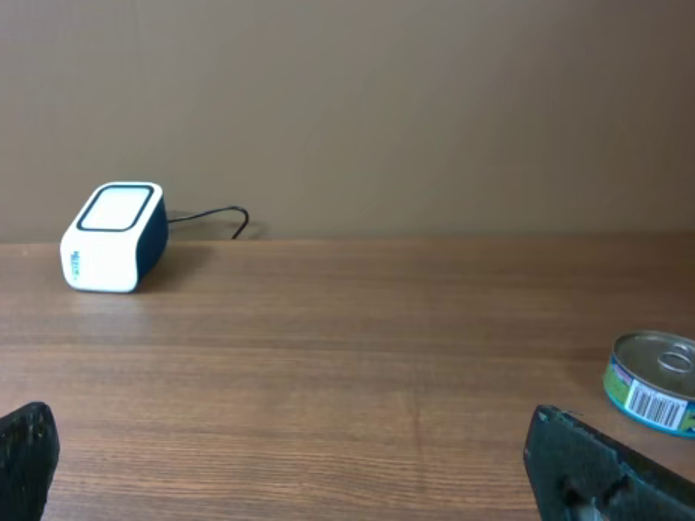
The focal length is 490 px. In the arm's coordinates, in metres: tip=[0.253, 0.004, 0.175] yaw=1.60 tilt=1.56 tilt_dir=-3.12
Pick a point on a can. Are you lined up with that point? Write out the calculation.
Can: pixel (673, 380)
Spot straight below the gripper: below the picture
Offset right in the picture: about 0.254 m
Offset up in the picture: about 0.190 m
Picture right, in the arm's axes = (cos(yaw), sin(yaw)) = (cos(1.60), sin(1.60)) = (-0.029, 1.000)
Picture up, in the arm's axes = (-sin(yaw), cos(yaw)) = (-1.000, -0.029)
Move = offset right * picture right + offset up * picture up = 0.254 * (-0.029, 1.000) + 0.190 * (-1.000, -0.029) = (-0.197, 0.248) m
Target = tip + move = (0.253, 0.004) + (-0.197, 0.248) = (0.056, 0.252) m
Length of the move = sqrt((-0.197)^2 + 0.248^2) = 0.317 m
Lined up (within 0.02 m)? 0.317 >= 0.02, so no
